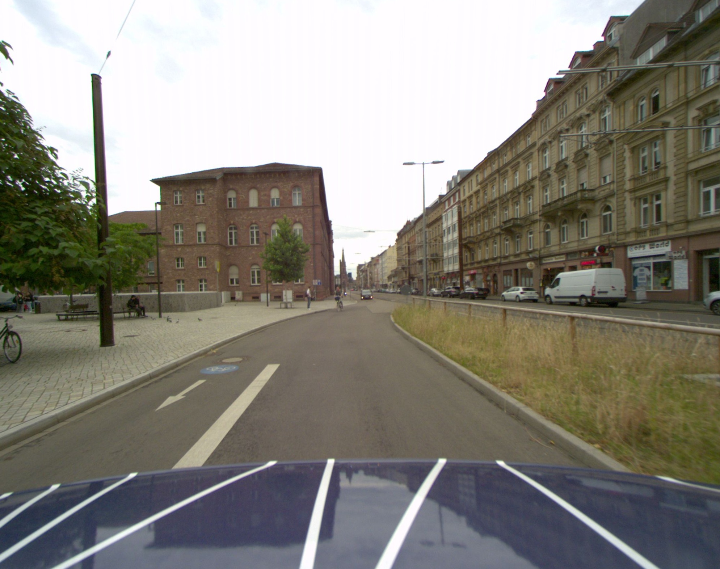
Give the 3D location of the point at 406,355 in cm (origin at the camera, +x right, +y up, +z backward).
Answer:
(106, -172, -809)

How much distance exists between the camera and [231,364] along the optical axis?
7443 mm

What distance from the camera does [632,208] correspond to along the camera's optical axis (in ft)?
82.7

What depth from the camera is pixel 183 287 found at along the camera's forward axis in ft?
126

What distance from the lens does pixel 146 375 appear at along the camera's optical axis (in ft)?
19.7

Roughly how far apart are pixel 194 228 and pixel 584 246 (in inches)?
1568

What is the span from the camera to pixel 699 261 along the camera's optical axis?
2116cm

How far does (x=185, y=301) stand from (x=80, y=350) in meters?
15.5

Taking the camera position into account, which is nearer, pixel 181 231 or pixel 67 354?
pixel 67 354

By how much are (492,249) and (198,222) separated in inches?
1496

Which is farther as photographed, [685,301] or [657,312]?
[685,301]

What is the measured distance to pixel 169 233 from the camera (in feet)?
124

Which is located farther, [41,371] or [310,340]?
[310,340]

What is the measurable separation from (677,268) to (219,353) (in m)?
26.8

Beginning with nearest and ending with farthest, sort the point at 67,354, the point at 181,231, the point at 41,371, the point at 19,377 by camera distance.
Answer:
the point at 19,377
the point at 41,371
the point at 67,354
the point at 181,231

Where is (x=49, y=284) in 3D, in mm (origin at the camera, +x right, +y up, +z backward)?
(-6890, 4, -6671)

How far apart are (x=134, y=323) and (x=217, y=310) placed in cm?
1074

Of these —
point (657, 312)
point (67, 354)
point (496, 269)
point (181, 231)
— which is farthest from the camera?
point (496, 269)

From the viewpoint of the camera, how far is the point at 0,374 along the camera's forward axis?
20.3 ft

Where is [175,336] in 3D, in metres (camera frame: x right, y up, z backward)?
(-7.07, -1.99, -11.83)

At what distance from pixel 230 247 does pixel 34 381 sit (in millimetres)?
37451

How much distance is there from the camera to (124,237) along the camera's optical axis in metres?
17.7

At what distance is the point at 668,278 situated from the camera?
23395mm
